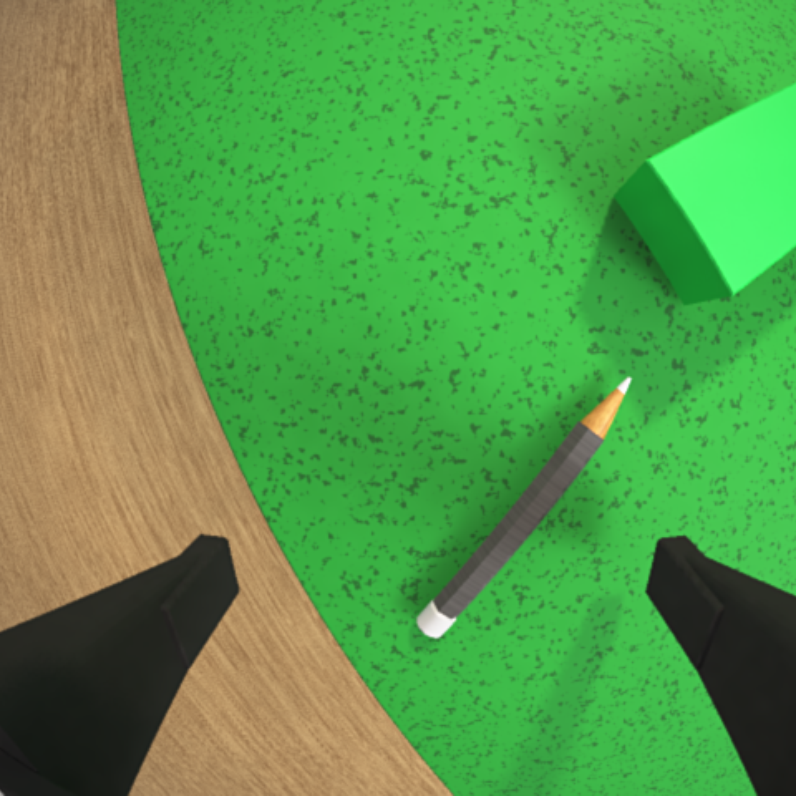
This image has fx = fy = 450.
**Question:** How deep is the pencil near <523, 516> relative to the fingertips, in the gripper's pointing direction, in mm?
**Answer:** Approx. 14 mm

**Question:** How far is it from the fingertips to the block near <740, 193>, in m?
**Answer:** Approx. 0.121 m

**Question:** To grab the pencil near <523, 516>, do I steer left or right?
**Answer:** Right

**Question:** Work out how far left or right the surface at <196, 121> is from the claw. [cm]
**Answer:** 8.4 cm to the left

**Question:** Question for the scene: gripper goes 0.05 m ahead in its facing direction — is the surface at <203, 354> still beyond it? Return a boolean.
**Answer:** False

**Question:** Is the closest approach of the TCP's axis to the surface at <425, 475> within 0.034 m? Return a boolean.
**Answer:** True

